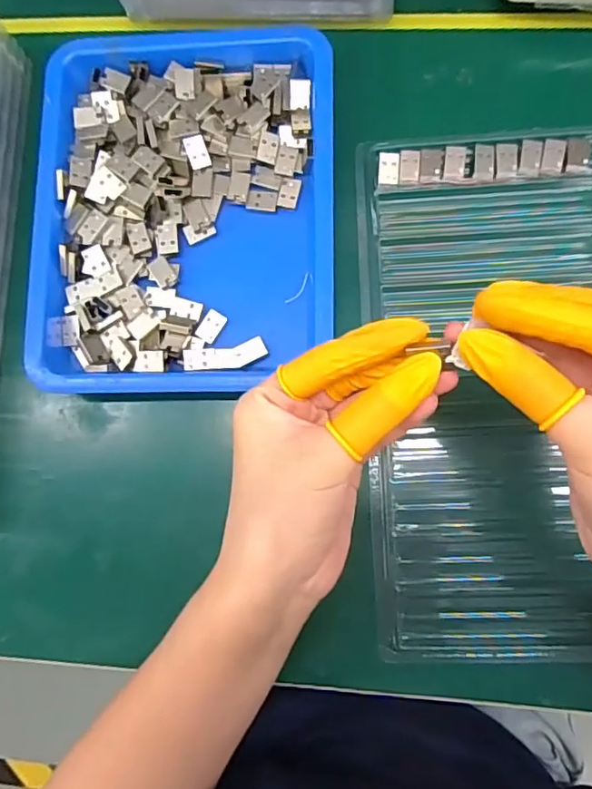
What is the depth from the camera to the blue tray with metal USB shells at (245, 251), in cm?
33.6
